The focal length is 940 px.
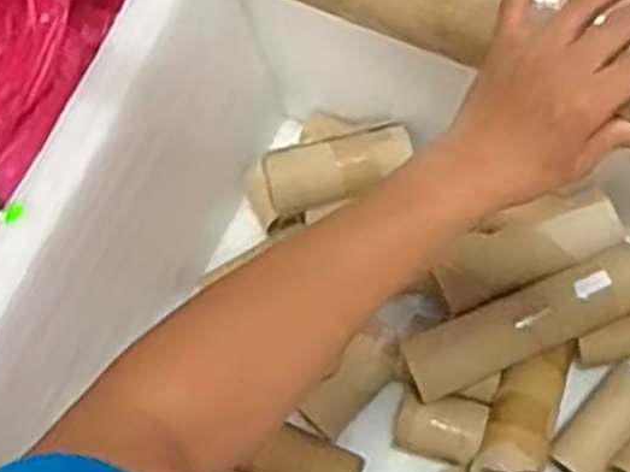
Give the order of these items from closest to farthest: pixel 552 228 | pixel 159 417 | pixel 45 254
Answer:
pixel 159 417 < pixel 45 254 < pixel 552 228

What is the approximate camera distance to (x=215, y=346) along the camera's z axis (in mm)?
416

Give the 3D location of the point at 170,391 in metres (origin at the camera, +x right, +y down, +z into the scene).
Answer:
(-0.059, 0.064, 0.397)

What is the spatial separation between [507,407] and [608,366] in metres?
0.174

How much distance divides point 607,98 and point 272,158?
83.5 cm

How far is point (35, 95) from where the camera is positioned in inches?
52.99

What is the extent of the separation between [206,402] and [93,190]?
579mm

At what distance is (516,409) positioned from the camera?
1141 millimetres

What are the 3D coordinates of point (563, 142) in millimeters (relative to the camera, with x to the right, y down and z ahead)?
(121, -46, 452)

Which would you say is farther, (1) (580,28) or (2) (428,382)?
(2) (428,382)

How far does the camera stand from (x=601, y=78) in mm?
453

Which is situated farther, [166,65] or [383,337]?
[383,337]

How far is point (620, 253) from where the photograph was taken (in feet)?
3.665

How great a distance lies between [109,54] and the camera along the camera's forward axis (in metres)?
0.979

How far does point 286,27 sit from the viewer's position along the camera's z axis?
135.1 cm

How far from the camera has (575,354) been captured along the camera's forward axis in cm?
117.8

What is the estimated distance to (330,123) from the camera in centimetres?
134.6

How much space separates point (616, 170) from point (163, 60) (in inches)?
25.38

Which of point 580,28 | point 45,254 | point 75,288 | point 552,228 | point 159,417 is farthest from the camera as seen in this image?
point 552,228

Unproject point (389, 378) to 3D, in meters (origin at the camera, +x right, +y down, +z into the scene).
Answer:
(0.097, 0.184, 1.214)

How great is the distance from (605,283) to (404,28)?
26.89 inches

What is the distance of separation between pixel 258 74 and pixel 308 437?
1.669 feet

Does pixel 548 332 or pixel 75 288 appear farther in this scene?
pixel 548 332
